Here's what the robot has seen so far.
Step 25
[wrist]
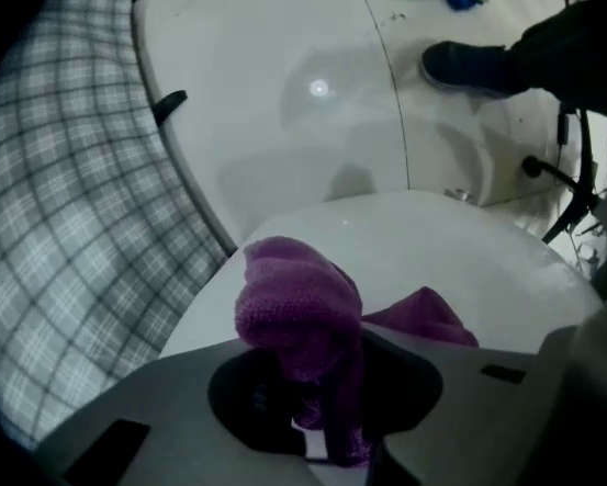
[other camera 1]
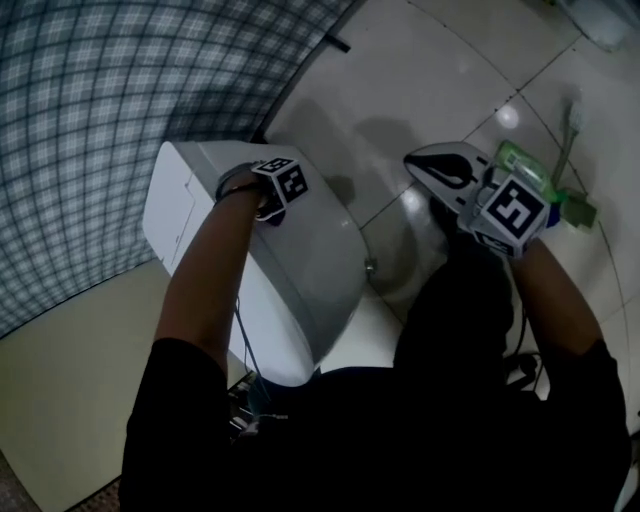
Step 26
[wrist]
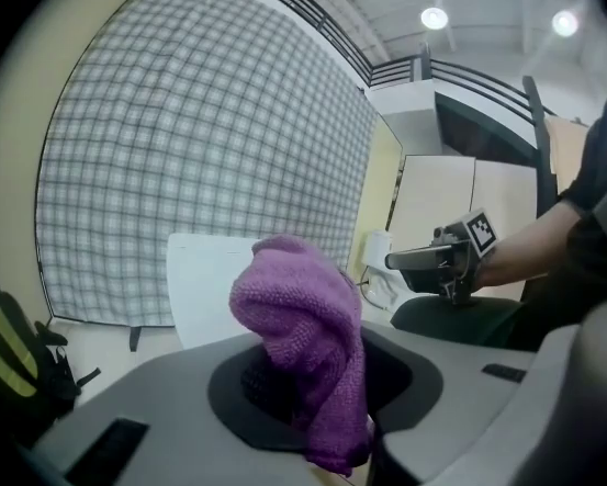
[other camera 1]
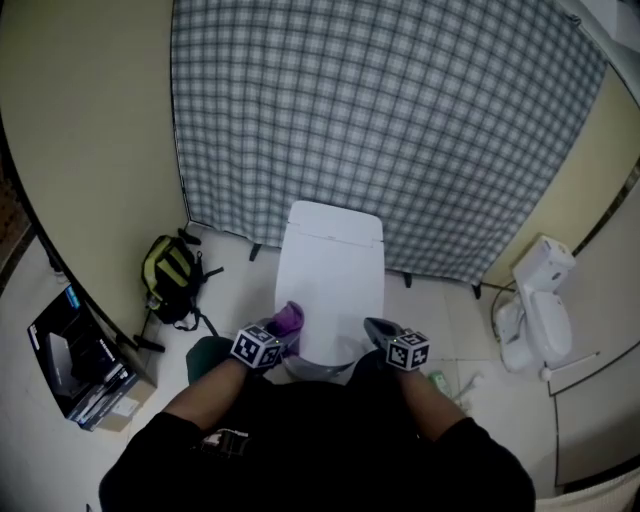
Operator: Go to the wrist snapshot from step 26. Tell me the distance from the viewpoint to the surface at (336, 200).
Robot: Looks like 112.5 centimetres.
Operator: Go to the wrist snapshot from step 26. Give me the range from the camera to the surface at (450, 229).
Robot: Estimated at 21.3 centimetres.
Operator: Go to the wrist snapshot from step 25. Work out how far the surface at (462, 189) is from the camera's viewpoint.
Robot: Around 32.2 centimetres.
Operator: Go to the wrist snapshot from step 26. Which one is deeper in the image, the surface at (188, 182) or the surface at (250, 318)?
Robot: The more distant is the surface at (188, 182).
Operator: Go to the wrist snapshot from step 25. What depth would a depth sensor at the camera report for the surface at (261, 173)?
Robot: Looks like 39.5 centimetres.
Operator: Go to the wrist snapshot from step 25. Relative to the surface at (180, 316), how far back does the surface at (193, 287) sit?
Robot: I'd say 5.4 centimetres.
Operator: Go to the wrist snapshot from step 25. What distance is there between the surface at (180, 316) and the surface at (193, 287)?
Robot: The distance is about 7.1 centimetres.
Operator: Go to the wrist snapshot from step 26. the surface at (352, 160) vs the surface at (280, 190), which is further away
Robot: The surface at (352, 160).
